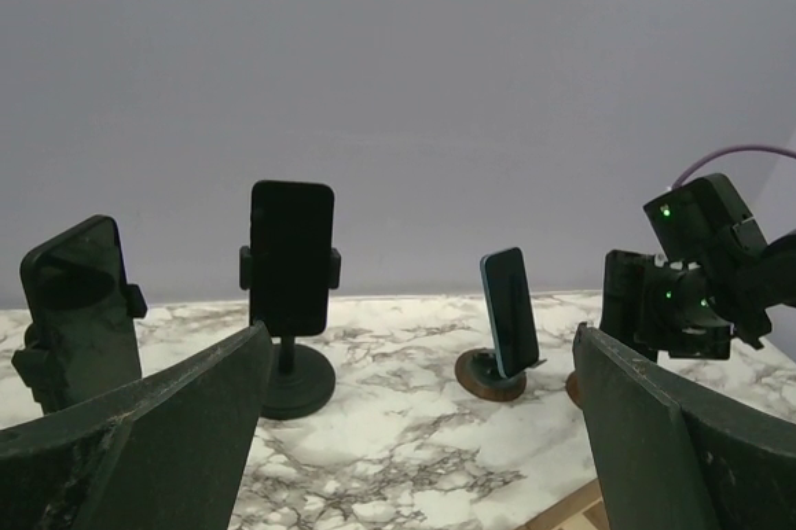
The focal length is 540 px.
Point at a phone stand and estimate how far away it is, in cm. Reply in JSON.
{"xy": [477, 374], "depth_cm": 67.6}
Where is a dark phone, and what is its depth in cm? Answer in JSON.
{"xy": [74, 282], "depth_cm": 32.0}
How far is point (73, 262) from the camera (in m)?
0.32
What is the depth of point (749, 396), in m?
0.76
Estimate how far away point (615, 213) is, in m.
0.87
